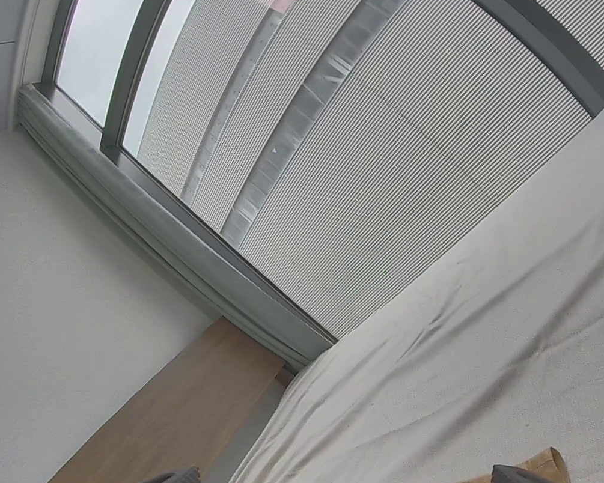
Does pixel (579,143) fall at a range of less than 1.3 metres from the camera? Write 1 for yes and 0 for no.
1
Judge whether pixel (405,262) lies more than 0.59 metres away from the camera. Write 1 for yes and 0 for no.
1
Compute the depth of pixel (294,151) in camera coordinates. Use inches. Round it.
The depth is 48 inches.
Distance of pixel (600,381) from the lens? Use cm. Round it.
Its depth is about 16 centimetres.
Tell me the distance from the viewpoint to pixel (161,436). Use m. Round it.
0.94 metres from the camera.
